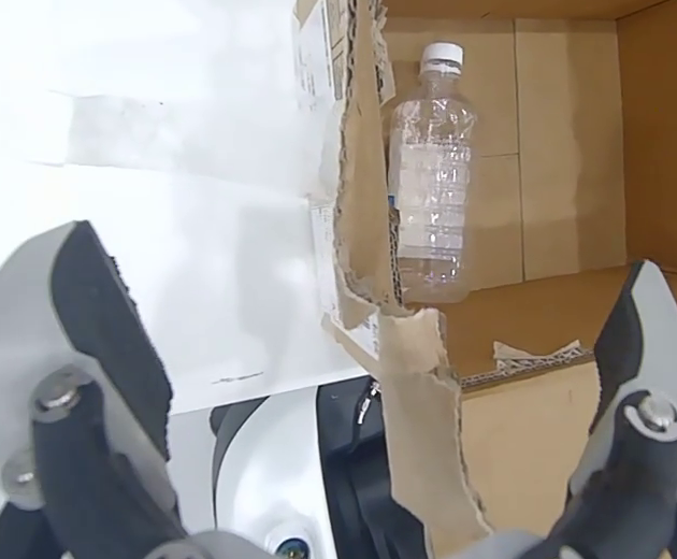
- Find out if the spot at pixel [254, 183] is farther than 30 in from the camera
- no
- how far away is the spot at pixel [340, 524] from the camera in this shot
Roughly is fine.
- 30 in
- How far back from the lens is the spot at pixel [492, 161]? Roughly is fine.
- 16 in
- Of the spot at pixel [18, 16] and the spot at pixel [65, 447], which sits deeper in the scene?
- the spot at pixel [18, 16]
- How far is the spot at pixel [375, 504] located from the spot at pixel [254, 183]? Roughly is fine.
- 25 in
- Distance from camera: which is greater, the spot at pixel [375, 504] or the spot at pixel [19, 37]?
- the spot at pixel [375, 504]
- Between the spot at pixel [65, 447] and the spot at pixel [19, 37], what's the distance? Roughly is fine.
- 13 in
